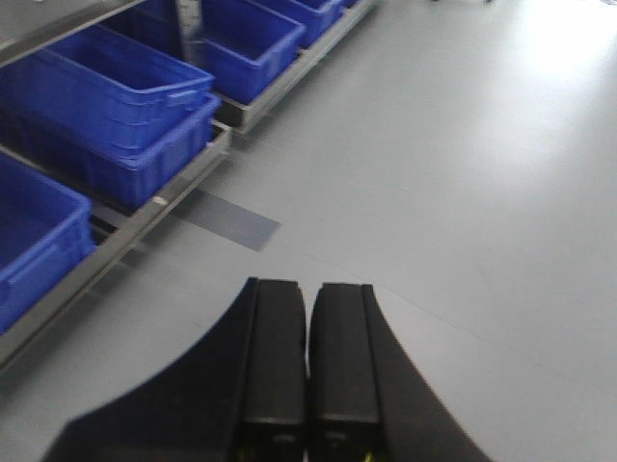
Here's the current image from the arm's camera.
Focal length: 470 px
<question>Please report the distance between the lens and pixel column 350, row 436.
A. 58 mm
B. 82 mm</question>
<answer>B.</answer>
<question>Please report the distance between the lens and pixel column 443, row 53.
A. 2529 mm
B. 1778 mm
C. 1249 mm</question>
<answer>A.</answer>
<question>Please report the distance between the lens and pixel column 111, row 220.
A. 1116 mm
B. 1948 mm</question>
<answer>A.</answer>
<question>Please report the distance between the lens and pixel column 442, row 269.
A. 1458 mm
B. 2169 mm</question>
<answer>A.</answer>
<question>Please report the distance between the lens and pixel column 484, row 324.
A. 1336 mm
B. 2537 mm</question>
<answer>A.</answer>
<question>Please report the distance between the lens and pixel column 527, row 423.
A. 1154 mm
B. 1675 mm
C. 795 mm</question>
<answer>A.</answer>
